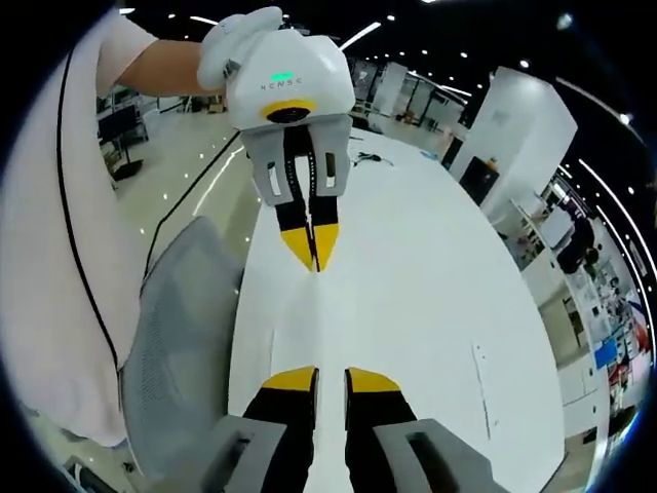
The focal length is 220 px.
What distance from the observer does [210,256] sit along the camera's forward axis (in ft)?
1.246

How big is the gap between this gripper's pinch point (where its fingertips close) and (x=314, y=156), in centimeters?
13.2

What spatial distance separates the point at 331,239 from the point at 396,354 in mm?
350

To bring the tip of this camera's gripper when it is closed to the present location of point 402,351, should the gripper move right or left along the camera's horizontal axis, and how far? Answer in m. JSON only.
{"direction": "right", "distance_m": 0.147}

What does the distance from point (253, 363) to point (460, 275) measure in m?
0.655

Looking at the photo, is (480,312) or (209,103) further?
(209,103)

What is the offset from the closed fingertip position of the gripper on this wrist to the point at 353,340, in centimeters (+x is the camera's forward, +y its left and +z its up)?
(29.1, -3.7, -10.1)

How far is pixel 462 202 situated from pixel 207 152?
325.1cm

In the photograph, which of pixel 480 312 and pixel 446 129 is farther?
pixel 446 129

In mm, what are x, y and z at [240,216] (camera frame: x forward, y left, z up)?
(1996, 882, 468)

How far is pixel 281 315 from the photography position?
416mm

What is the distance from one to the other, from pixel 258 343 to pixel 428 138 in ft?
20.557

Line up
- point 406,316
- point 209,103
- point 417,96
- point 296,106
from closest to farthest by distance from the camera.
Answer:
1. point 296,106
2. point 406,316
3. point 209,103
4. point 417,96

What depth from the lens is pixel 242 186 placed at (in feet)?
7.576

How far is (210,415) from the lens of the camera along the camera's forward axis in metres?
0.252

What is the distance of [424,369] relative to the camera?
404 mm

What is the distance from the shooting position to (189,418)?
20.8 centimetres

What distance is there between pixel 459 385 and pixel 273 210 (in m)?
0.687

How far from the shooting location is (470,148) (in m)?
2.400

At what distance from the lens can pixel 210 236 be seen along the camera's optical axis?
376 mm

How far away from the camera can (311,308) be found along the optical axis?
443mm

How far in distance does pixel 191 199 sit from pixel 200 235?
2.176m

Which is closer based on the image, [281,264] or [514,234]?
[281,264]

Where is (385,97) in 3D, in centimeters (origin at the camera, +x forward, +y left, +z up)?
(463.9, -157.6, 468.7)

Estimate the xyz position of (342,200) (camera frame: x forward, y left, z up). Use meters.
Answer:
(0.720, -0.044, 0.214)

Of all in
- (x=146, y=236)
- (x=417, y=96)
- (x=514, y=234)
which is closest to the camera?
(x=146, y=236)

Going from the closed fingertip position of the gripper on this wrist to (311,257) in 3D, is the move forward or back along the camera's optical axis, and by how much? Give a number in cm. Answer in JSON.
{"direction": "forward", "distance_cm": 5.7}
